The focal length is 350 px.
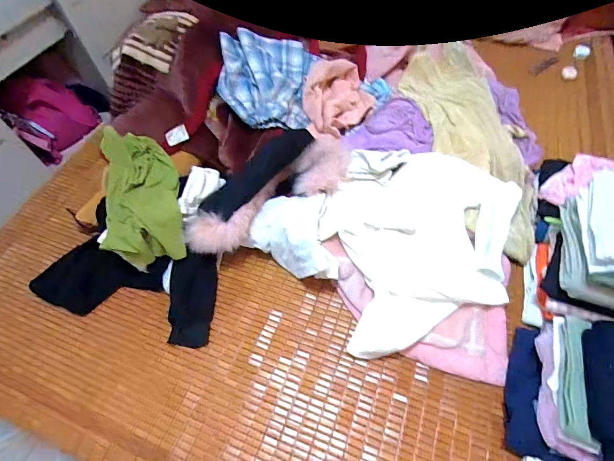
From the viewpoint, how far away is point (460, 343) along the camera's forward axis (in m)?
0.780

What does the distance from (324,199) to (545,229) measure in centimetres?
57.7

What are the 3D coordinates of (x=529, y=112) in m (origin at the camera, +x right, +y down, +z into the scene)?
(0.835, -0.442, 1.320)

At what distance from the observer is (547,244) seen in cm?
88.3

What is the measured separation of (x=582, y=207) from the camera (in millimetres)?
730

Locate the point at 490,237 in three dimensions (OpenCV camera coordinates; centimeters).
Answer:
(46.0, 1.7, 87.9)

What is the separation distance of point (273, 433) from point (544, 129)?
4.264 feet

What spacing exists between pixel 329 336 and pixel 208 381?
289 millimetres

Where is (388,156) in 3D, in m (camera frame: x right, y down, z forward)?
(0.223, -0.202, 0.964)

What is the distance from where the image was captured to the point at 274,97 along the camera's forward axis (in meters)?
1.105

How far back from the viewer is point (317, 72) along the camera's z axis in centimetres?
111.3

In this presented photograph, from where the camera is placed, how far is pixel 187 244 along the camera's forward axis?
892 mm

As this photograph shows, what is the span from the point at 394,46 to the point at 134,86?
92.1 centimetres

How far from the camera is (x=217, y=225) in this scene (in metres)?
0.889

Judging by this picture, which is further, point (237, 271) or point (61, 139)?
point (61, 139)

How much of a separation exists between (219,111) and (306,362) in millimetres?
787

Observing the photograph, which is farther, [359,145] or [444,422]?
[359,145]

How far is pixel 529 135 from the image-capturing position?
3.761 feet

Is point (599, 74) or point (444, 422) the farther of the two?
point (599, 74)

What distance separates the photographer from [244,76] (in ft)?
3.665

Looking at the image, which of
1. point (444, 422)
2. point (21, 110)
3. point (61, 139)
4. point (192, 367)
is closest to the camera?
point (444, 422)

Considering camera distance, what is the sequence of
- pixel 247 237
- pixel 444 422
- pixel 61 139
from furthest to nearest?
pixel 61 139 → pixel 247 237 → pixel 444 422

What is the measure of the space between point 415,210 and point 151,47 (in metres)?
0.940
